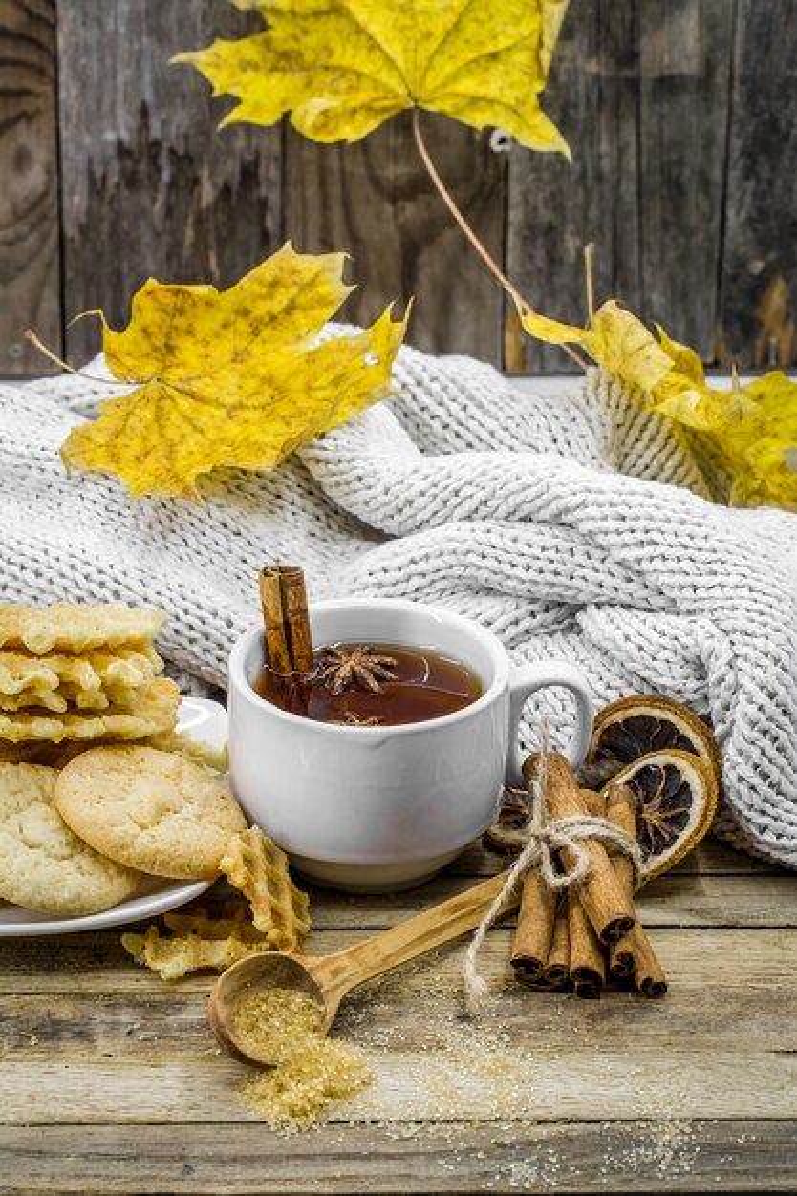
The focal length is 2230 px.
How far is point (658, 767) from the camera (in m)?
0.73
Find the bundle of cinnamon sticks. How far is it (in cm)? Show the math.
Location: (587, 904)
Edges: (560, 755), (589, 996)
Size in pixels = sqrt((589 - 560)^2 + (996 - 755)^2) = 243 px
Actual size: about 7.3 cm
Depth = focal length * actual size / size in pixels = 2230 * 7.3 / 243 = 67.0 cm
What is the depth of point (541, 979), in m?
0.66
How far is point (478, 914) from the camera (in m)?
0.69
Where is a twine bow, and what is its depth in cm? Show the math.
Location: (543, 860)
Edges: (467, 1005), (547, 723)
Size in pixels = sqrt((547 - 467)^2 + (1005 - 723)^2) = 293 px
Actual size: about 9.1 cm
Depth = focal length * actual size / size in pixels = 2230 * 9.1 / 293 = 69.3 cm
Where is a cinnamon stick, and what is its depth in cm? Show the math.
Location: (637, 939)
Edges: (616, 786), (643, 996)
Size in pixels = sqrt((643 - 616)^2 + (996 - 786)^2) = 212 px
Actual size: about 6.3 cm
Depth = focal length * actual size / size in pixels = 2230 * 6.3 / 212 = 66.3 cm
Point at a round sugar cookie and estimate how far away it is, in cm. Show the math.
Location: (150, 811)
Edges: (60, 776), (228, 839)
Size in pixels = sqrt((228 - 60)^2 + (839 - 776)^2) = 179 px
Actual size: about 5.4 cm
Depth = focal length * actual size / size in pixels = 2230 * 5.4 / 179 = 67.3 cm
